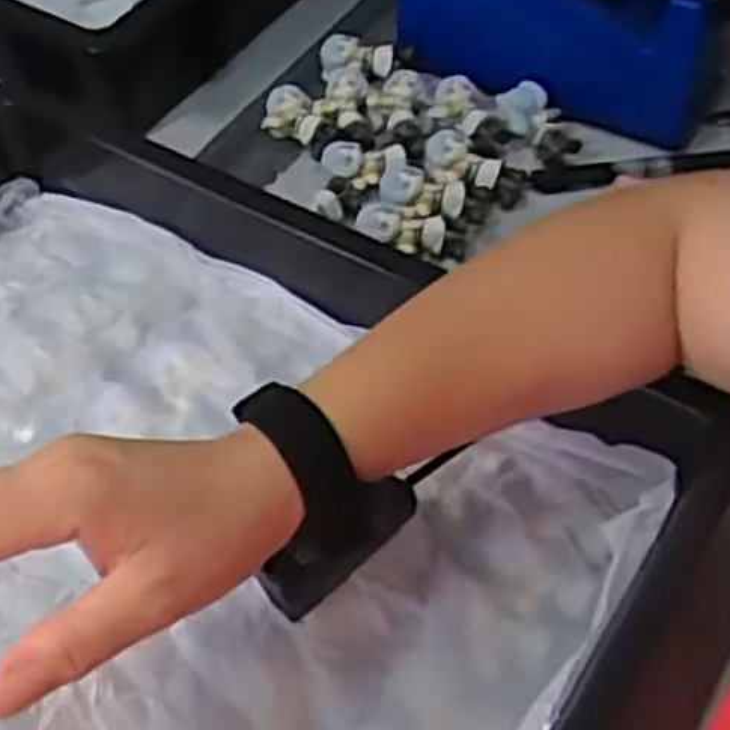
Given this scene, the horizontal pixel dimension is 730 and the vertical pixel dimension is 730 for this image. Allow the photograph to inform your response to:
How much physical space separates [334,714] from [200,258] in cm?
23.9

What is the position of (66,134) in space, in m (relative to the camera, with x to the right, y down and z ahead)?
(-0.161, -0.124, 0.564)

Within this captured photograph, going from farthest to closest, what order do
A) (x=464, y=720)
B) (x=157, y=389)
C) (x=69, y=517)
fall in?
(x=157, y=389)
(x=464, y=720)
(x=69, y=517)

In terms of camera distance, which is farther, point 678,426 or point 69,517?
point 678,426

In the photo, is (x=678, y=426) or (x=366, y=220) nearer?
(x=678, y=426)

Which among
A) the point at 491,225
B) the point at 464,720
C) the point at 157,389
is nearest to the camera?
the point at 464,720

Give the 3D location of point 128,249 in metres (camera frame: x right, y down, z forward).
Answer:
(-0.126, -0.062, 0.562)

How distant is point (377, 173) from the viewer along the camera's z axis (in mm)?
588

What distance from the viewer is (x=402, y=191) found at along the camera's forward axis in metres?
0.574

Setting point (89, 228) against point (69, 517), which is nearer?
point (69, 517)

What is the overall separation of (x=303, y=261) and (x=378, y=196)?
0.092 meters

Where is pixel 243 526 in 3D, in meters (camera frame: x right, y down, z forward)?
(-0.039, 0.052, 0.345)

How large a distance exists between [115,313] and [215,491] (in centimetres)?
21.9

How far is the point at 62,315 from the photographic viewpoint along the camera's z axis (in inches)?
21.40

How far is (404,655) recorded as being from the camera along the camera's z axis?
0.426 m

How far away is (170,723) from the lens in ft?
1.401

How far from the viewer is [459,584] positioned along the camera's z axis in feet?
1.466

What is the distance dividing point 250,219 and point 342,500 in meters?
0.176

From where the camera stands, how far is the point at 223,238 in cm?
52.8

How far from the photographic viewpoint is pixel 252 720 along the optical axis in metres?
0.427

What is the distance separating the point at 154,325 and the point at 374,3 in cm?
29.1

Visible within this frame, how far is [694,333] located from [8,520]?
25.0cm

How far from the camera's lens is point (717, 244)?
15.39 inches
